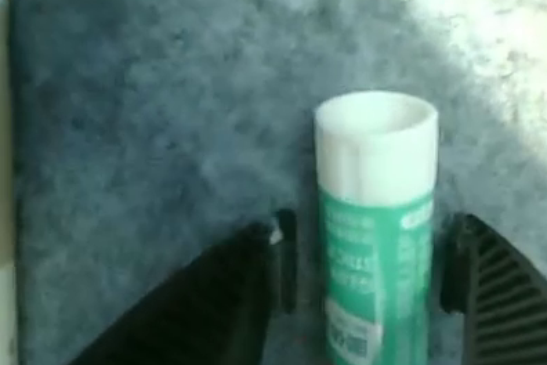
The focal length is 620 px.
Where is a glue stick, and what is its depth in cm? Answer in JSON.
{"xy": [373, 136], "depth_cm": 9.7}
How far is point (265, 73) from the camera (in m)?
0.108
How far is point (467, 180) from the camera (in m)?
0.115
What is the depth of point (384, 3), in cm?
10.4
